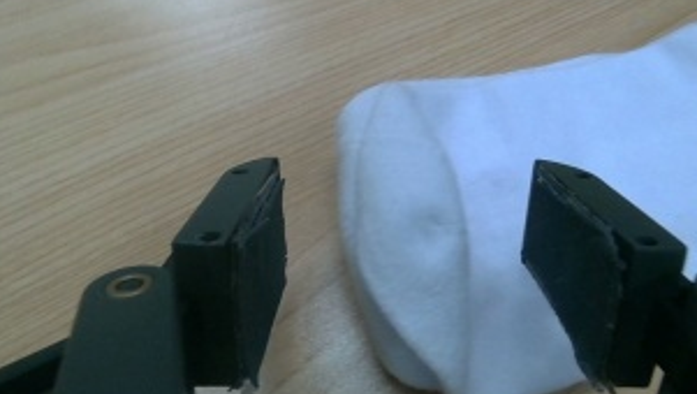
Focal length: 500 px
The camera's distance to the point at (422, 353) is greater than its distance to the point at (52, 376) by 2.3 cm.
The point at (688, 334) is at a depth of 6.4 cm.
The depth of the point at (248, 246) is 7.8 cm.
The camera sees the point at (626, 56) at a depth of 14.9 cm.
